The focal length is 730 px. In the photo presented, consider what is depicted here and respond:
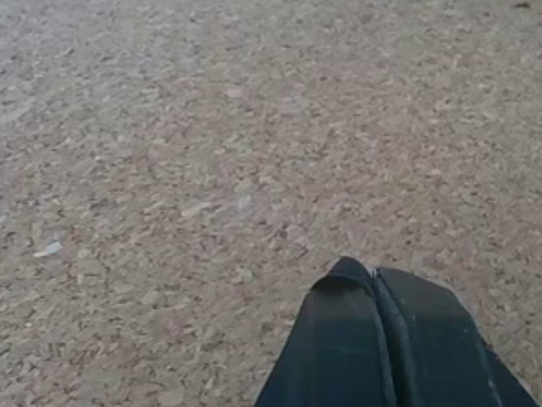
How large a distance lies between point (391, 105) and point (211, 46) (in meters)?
0.047

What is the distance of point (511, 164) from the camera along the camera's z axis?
138 millimetres

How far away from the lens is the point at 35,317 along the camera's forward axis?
0.379 ft

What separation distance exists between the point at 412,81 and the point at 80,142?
7.2 cm

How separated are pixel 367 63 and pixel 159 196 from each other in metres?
0.061

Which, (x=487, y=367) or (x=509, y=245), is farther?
(x=509, y=245)

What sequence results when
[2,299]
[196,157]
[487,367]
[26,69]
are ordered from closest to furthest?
[487,367] → [2,299] → [196,157] → [26,69]

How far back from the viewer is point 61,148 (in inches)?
5.77

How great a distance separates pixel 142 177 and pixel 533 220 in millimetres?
72

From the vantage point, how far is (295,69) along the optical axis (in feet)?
0.540

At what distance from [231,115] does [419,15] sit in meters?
0.060

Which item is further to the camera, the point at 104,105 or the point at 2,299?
the point at 104,105

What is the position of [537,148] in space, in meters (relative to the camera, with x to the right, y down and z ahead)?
(0.053, -0.011, 0.142)

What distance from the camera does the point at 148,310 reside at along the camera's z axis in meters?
0.115

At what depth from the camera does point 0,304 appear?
0.386 ft

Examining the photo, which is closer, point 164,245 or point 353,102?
point 164,245

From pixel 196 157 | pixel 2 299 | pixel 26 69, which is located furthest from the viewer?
pixel 26 69

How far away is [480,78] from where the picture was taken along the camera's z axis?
0.525 feet

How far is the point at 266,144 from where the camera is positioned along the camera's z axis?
14.5 cm

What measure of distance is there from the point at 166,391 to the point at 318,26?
10.5 cm

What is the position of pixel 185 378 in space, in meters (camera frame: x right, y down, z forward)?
(-0.012, 0.026, 0.106)

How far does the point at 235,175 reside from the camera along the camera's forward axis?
0.139 m

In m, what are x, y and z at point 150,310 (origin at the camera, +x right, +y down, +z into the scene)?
(-0.019, 0.017, 0.115)
